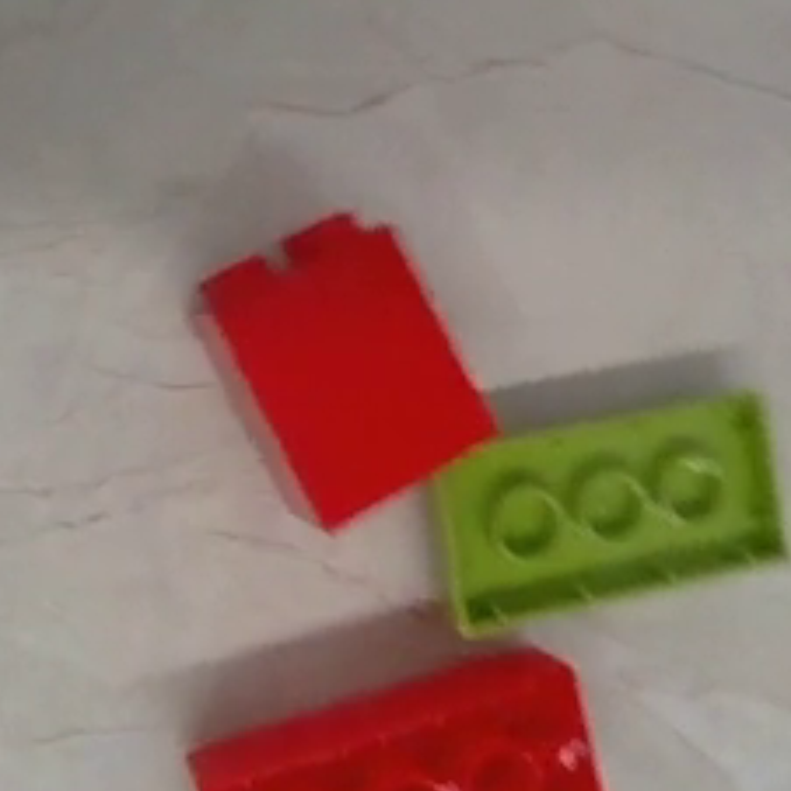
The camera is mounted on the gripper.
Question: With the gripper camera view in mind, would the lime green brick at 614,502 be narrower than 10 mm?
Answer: Nope.

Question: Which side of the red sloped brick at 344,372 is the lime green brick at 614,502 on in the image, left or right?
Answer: Right.

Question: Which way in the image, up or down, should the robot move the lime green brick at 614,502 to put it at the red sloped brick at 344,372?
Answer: Up.

